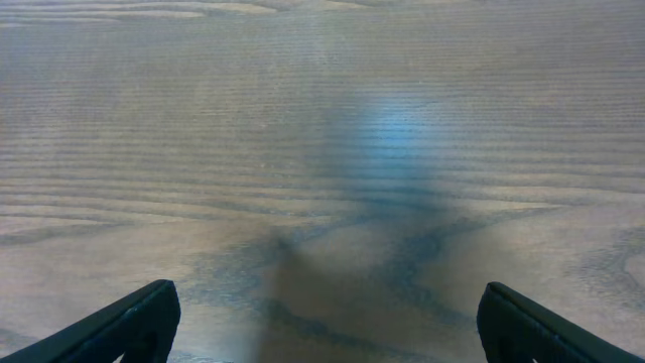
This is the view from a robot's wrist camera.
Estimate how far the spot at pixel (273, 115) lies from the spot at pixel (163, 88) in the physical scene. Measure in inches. Approximately 3.5 inches.
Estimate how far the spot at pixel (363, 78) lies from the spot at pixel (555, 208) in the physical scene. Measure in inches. Approximately 5.8 inches.
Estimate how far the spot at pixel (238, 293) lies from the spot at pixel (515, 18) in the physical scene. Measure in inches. Approximately 11.1 inches.
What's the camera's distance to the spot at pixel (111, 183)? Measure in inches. Approximately 8.2 inches.
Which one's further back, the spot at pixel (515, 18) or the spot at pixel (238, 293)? The spot at pixel (515, 18).
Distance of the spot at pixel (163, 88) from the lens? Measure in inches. Approximately 9.5 inches.
